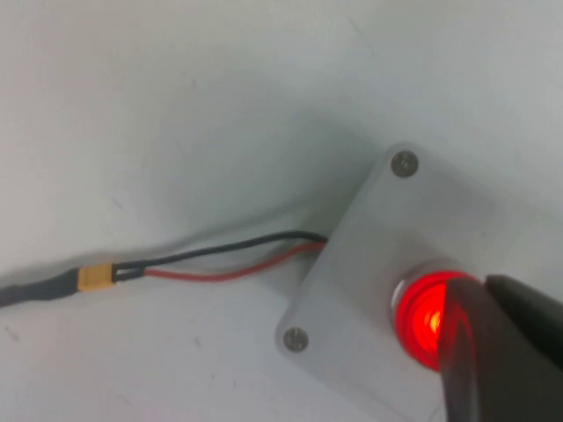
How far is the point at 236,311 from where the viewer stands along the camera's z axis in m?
0.23

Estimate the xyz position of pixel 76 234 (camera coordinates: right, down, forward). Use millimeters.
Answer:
(-90, 8, 243)

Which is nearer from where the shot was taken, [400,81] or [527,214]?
[527,214]

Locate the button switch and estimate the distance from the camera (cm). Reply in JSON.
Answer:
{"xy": [421, 320], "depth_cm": 13.6}

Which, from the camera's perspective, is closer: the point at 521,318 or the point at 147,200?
the point at 521,318

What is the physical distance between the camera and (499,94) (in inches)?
8.31

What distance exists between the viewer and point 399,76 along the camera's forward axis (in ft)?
0.71

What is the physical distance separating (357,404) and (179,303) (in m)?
0.10

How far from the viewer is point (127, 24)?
0.24m

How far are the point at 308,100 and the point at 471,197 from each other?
3.74 inches

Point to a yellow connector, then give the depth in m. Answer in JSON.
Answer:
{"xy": [96, 277], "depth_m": 0.234}

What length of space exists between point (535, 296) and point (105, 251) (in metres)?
0.19

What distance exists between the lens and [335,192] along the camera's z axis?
0.731 feet

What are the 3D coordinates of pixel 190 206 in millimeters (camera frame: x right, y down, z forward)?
(-37, -5, 234)

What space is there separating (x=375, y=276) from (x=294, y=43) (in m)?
0.12

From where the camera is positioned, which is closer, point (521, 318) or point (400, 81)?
point (521, 318)

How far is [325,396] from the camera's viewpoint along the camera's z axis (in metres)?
0.23

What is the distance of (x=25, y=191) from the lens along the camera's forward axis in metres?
0.25

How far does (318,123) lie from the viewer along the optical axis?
22.3 cm
